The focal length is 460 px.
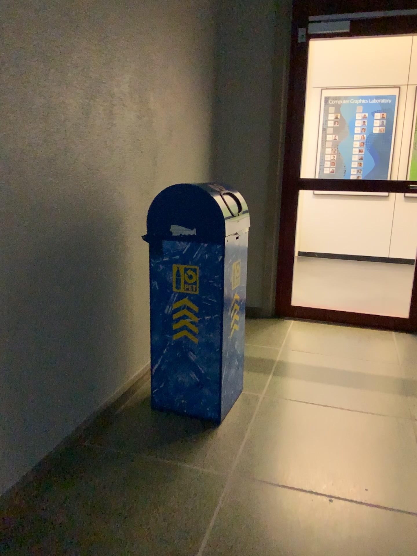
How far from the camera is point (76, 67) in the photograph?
174 centimetres

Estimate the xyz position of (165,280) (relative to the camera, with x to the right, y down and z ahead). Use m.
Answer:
(-0.19, 0.04, 2.09)

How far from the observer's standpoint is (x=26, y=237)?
156 cm

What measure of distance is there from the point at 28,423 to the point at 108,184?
3.42 feet

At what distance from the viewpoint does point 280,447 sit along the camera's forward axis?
1959mm

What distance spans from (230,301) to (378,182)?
5.95 ft

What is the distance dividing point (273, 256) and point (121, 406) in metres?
1.83

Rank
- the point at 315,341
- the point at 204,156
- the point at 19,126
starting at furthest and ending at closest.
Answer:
the point at 204,156, the point at 315,341, the point at 19,126

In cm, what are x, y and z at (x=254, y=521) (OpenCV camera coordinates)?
(16, 84, 155)

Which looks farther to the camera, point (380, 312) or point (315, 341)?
point (380, 312)

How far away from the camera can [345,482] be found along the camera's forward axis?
1.75 m

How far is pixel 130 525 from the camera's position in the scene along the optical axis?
4.97 feet

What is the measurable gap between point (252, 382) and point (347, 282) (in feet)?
7.95

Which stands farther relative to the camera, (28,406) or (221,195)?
(221,195)

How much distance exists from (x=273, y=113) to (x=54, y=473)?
9.05ft

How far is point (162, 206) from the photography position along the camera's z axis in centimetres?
201

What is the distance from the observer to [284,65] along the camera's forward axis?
10.8ft

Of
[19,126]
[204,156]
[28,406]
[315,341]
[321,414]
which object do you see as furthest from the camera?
[204,156]

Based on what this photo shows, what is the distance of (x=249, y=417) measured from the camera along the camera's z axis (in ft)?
7.21

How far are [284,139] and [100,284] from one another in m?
2.01

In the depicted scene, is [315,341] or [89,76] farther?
[315,341]

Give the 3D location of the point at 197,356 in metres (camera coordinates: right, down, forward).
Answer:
(-0.05, 0.38, 2.09)

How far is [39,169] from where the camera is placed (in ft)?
5.21
